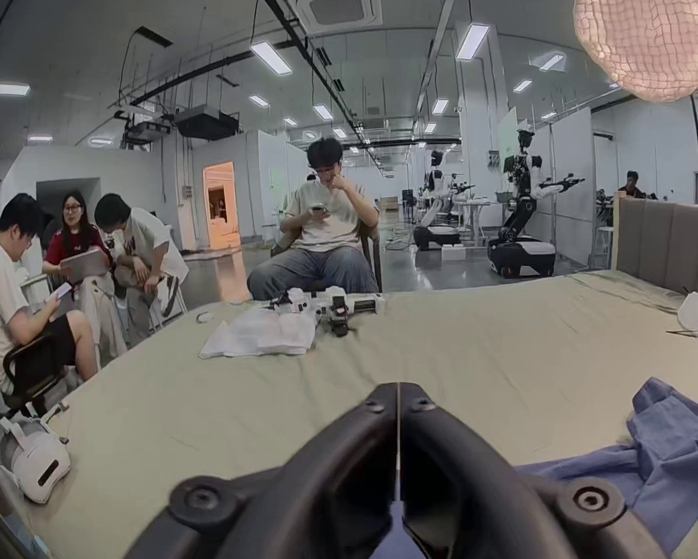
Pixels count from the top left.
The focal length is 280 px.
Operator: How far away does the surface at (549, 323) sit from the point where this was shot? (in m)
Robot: 0.639 metres
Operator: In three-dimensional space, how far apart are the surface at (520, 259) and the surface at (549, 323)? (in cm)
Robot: 202.7 centimetres
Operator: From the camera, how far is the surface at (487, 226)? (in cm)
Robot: 478.7 centimetres
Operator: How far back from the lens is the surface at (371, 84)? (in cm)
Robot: 637.5 centimetres
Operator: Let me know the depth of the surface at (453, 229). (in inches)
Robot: 156.0 inches
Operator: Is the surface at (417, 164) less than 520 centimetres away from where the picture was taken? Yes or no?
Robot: no
